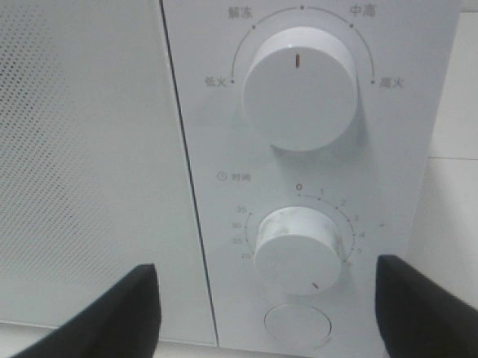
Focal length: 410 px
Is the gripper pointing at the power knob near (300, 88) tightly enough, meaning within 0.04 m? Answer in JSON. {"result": false}
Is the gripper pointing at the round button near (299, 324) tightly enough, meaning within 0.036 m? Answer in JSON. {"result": false}
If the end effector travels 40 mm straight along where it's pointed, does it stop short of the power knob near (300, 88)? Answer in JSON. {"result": false}
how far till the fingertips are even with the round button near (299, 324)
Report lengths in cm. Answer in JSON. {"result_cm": 7.7}
